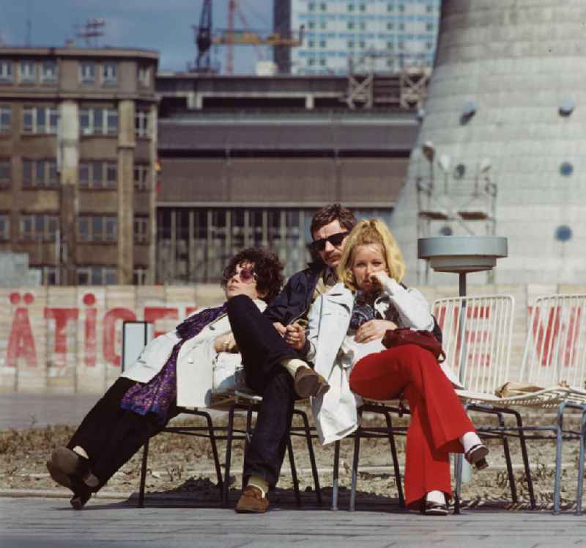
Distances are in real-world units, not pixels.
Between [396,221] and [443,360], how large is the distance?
119 ft

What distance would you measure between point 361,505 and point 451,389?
1312 mm

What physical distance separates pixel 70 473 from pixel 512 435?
2151mm

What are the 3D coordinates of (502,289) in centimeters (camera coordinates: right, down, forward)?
(296, 22, 2262)

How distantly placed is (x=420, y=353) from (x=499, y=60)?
107 ft

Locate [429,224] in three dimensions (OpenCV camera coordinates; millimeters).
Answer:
(3521, -1284, 41281)

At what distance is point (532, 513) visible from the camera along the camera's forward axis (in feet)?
23.4

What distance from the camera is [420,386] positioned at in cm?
689

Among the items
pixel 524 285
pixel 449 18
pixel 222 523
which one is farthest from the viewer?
pixel 449 18

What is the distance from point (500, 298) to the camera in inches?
341

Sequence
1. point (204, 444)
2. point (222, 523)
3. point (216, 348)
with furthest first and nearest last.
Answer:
point (204, 444)
point (216, 348)
point (222, 523)

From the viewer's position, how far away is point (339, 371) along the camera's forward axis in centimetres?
731

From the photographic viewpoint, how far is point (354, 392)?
728cm

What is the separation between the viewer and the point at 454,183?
40625mm

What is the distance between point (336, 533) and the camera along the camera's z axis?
19.1ft

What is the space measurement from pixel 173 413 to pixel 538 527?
2381 millimetres

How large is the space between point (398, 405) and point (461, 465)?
0.40 m

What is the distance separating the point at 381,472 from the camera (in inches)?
419

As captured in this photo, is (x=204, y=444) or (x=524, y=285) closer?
(x=204, y=444)

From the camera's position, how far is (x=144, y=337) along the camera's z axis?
66.4 ft

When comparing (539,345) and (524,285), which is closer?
(539,345)

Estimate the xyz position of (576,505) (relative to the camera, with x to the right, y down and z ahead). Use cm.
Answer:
(133, 108, 752)
